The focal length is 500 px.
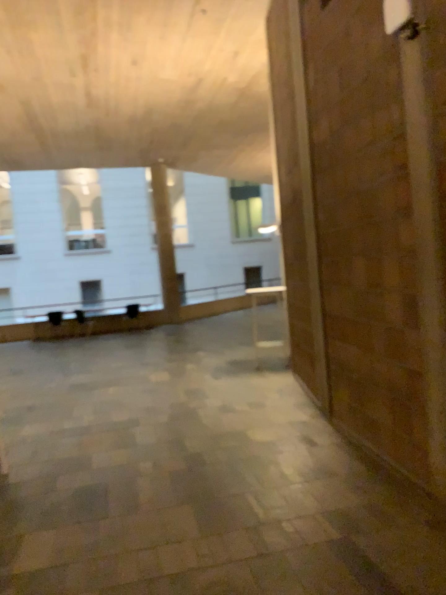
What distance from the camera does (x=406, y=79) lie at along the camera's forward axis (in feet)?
9.51

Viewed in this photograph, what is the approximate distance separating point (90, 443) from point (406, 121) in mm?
3718

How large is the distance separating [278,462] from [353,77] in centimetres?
293

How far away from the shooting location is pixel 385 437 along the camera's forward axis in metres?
3.62

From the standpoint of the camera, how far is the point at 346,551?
268cm

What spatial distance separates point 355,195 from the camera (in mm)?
3777

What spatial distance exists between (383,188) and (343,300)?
1152 millimetres

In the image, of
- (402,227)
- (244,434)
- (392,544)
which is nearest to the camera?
(392,544)

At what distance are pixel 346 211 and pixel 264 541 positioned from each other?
247 cm

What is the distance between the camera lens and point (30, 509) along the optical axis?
3449 millimetres

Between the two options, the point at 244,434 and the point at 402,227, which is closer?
the point at 402,227

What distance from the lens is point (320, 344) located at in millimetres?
4871

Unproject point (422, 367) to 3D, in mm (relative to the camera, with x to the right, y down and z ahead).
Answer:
(1217, 437, 3064)

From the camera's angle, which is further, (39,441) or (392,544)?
(39,441)

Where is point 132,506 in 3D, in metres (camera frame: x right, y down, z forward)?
(-0.61, 1.41, 3.36)

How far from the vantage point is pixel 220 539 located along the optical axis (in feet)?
9.48

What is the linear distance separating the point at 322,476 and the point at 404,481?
551 mm

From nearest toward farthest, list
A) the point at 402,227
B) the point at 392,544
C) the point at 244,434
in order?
the point at 392,544
the point at 402,227
the point at 244,434

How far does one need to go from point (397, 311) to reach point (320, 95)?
2081 mm

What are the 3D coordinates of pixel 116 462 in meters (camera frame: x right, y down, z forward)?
(-0.89, 1.38, 4.15)

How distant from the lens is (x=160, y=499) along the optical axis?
3.43 metres

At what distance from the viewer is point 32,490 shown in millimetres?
3732

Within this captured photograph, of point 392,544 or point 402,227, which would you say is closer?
point 392,544
